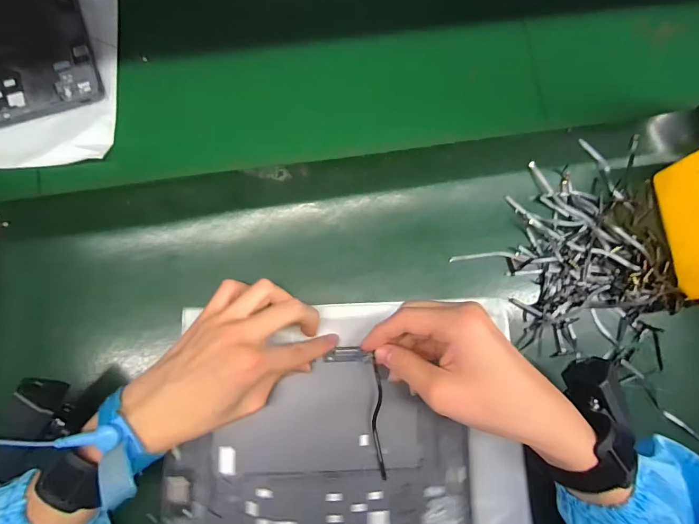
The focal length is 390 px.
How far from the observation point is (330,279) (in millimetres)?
356

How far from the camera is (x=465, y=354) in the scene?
0.830 ft

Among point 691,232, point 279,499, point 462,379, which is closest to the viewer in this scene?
point 462,379

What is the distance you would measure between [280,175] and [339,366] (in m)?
0.184

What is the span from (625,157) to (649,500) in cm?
30.6

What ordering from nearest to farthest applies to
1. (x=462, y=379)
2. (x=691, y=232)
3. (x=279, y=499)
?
1. (x=462, y=379)
2. (x=279, y=499)
3. (x=691, y=232)

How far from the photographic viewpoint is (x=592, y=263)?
1.207ft

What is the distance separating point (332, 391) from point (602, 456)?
0.201 metres

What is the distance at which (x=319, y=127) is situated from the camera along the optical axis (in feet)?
1.698

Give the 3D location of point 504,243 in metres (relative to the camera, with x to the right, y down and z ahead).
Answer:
(0.149, -0.017, 0.374)

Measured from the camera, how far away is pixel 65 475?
0.807ft

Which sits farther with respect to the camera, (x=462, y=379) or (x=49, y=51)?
(x=49, y=51)

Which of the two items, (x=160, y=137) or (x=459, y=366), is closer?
(x=459, y=366)

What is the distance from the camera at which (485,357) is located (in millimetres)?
250

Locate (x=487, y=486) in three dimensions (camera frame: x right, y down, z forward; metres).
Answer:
(0.119, 0.194, 0.326)

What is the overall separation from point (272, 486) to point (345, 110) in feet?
1.455

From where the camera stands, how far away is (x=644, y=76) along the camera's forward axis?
431mm

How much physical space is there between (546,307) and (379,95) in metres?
0.337

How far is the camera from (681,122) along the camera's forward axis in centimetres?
39.8

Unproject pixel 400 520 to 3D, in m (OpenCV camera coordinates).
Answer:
(0.043, 0.218, 0.315)

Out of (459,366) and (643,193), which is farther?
(643,193)

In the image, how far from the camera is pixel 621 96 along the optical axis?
1.421 ft

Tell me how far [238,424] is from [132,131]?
297mm
